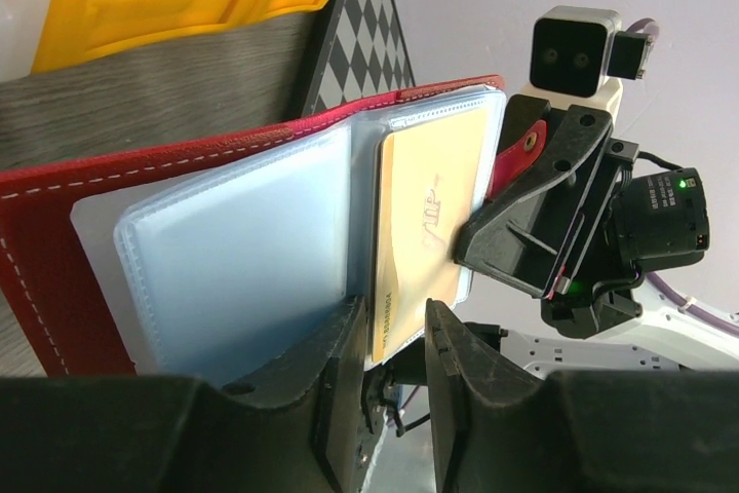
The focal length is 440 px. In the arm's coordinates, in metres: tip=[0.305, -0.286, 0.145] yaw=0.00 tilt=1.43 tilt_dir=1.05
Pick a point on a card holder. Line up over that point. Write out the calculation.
Card holder: pixel (27, 257)
Going straight down, the gripper lands at: (390, 302)
Gap right in the picture ≈ -0.089 m
Gap up in the picture ≈ 0.004 m
Picture right, in the arm's axes = (cos(yaw), sin(yaw)) = (cos(0.00), sin(0.00)) = (1.000, 0.000)
Picture up, in the arm's axes = (-sin(yaw), cos(yaw)) = (0.000, 1.000)
Move = gap right · picture right + gap up · picture up = -0.089 · (1.000, 0.000) + 0.004 · (0.000, 1.000) = (-0.089, 0.004) m
Goal = tip + move = (0.305, -0.286) + (-0.089, 0.004) = (0.216, -0.282) m
Distance to move = √((-0.089)² + 0.004²) = 0.089 m
Already lined up (within 0.02 m)? 0.089 ≥ 0.02, so no
